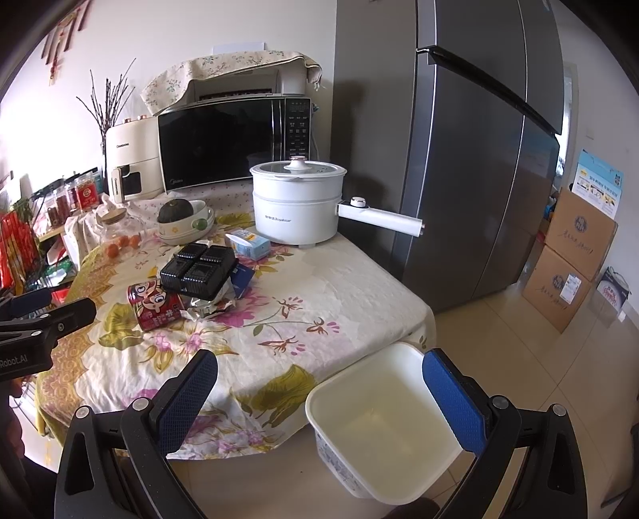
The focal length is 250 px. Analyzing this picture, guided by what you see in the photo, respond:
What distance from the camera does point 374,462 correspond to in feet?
1.389

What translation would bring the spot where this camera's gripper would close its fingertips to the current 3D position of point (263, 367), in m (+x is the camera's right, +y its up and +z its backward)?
(-0.077, -0.077, -0.175)

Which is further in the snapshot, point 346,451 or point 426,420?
point 346,451

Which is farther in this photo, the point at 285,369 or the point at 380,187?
the point at 380,187

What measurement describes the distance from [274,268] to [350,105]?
2.123ft

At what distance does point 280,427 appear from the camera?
346 millimetres

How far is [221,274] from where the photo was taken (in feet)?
1.223

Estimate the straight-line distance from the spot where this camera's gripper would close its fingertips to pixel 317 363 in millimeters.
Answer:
202

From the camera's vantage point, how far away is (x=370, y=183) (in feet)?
2.286

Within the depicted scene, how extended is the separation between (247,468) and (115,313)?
42.9 centimetres

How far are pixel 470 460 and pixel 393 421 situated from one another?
0.832 feet

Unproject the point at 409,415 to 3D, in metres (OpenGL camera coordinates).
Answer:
(0.188, -0.286, -0.443)

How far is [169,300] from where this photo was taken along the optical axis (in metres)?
0.342

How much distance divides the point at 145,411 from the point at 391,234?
26.08 inches

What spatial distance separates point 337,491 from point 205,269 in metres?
0.515

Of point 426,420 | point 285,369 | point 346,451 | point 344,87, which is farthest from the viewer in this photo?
point 344,87

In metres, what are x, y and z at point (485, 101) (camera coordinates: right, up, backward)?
(0.410, 0.449, -0.385)

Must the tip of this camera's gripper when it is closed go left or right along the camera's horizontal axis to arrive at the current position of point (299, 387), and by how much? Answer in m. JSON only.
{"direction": "left", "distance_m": 0.031}

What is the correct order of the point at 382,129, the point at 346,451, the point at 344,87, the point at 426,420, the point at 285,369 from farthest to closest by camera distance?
the point at 344,87
the point at 382,129
the point at 346,451
the point at 426,420
the point at 285,369

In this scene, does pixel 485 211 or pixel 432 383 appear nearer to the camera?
pixel 432 383

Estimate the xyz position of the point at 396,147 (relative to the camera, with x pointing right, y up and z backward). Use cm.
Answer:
(18.9, 33.7, -53.5)

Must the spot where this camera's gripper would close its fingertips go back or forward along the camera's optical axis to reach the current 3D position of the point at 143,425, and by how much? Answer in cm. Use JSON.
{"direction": "back", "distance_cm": 7.5}

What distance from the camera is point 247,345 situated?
13.10 inches

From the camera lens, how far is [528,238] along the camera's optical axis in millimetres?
805

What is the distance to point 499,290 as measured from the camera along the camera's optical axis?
96.0 centimetres

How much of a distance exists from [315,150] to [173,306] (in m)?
0.639

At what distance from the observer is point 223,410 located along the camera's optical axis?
0.919ft
